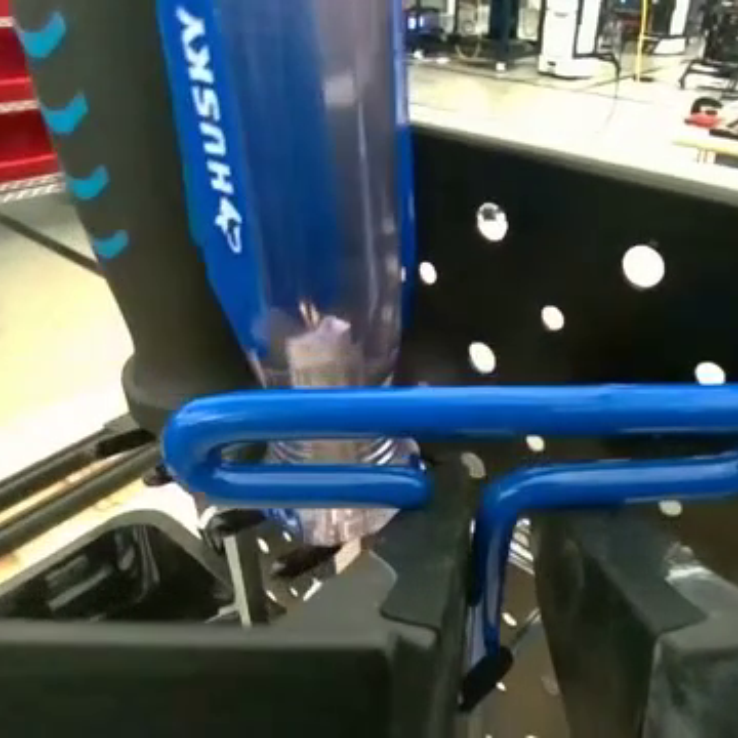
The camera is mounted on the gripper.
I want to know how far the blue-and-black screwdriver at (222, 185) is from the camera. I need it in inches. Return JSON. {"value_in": 4.5}
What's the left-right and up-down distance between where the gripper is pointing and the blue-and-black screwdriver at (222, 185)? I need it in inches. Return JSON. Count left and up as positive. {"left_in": 1.9, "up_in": 1.8}
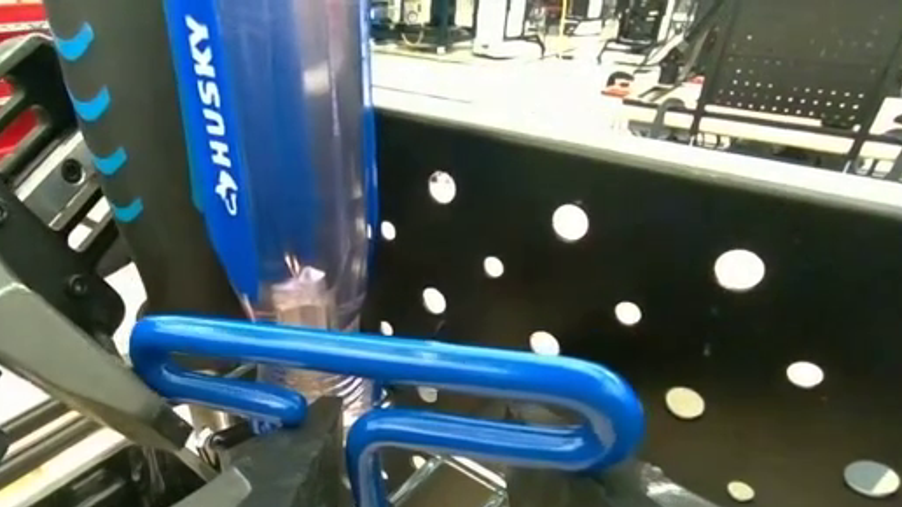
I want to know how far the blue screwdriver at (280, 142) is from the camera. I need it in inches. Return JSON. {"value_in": 4.1}
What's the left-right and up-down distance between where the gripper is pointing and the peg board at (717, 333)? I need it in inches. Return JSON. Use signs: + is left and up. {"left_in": -2.3, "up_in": 0.6}
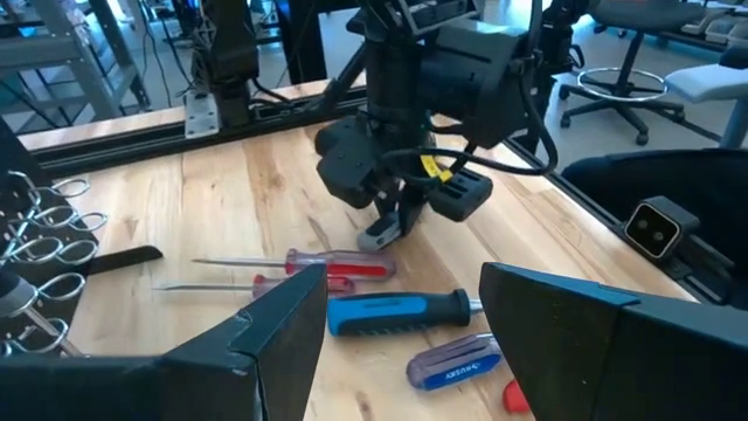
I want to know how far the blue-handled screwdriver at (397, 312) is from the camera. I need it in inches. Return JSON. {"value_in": 12.3}
